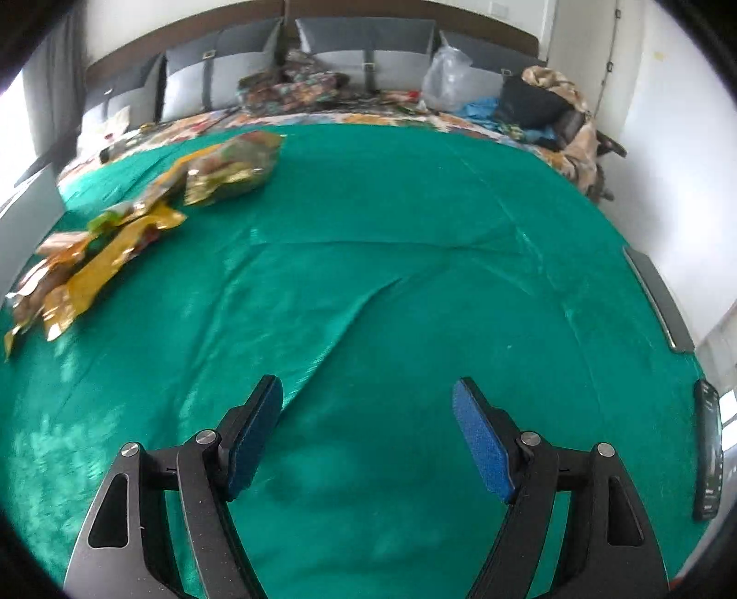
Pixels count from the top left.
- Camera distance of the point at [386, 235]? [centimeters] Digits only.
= 21.1
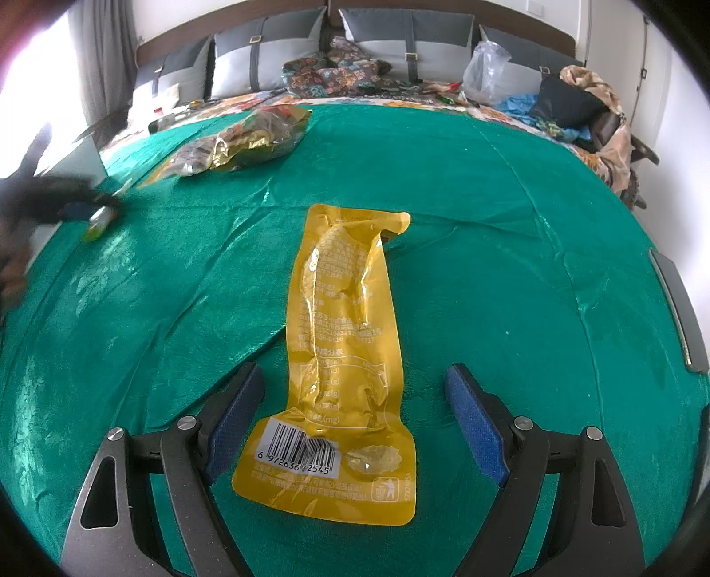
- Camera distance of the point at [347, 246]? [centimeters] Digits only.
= 13.6
